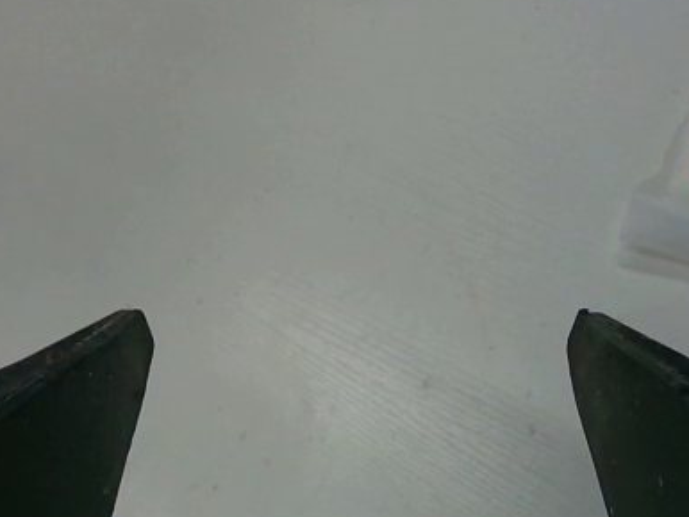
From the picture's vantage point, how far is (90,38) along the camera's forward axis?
47.3 cm

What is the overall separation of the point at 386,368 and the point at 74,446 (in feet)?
0.804

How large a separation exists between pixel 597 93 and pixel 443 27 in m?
0.102

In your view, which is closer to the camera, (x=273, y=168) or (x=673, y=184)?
(x=673, y=184)

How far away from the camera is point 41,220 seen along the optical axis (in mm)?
418

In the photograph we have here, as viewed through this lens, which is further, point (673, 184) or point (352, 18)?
point (352, 18)

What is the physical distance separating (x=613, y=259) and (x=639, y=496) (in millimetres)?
259

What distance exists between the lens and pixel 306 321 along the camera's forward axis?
365mm

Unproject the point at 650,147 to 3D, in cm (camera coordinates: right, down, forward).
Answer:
(16.5, -6.0, 37.2)

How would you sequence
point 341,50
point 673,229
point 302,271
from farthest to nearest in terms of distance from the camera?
point 341,50 > point 302,271 > point 673,229

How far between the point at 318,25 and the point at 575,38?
0.520 feet

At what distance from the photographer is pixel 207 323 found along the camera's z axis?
0.374 m

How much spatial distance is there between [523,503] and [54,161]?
1.088 ft

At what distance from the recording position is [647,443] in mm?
107

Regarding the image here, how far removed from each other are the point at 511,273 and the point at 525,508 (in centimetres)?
11.2

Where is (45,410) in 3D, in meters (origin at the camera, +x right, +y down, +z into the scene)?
(-0.044, 0.022, 0.104)

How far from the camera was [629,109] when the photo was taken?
0.383 meters

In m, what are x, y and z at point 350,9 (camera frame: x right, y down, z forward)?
(0.004, -0.160, 0.445)

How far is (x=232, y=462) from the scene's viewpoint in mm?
342

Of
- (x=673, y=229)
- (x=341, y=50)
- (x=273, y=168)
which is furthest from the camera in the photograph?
(x=341, y=50)

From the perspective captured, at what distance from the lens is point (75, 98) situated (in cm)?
45.2

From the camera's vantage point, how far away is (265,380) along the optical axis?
35.6 cm
